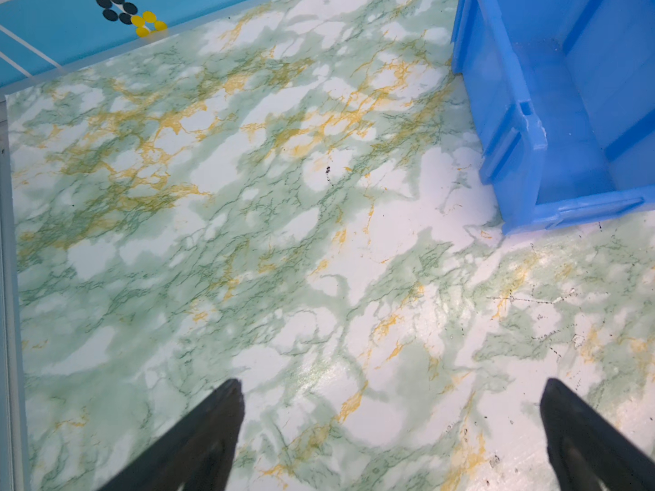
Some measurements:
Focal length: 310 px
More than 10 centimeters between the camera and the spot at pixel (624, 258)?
Yes.
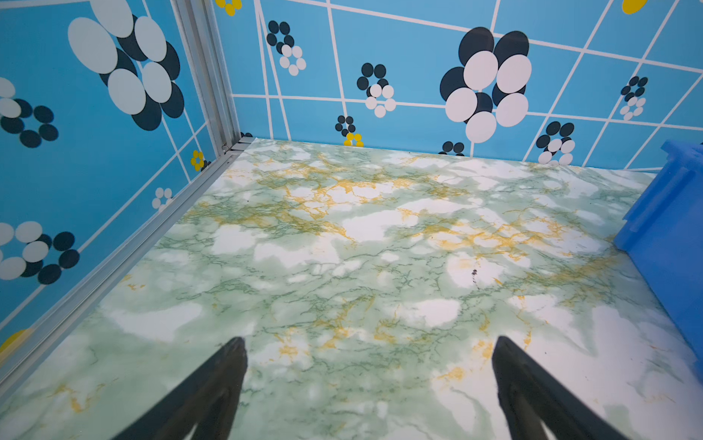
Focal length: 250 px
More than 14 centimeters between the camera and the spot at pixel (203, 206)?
Yes.
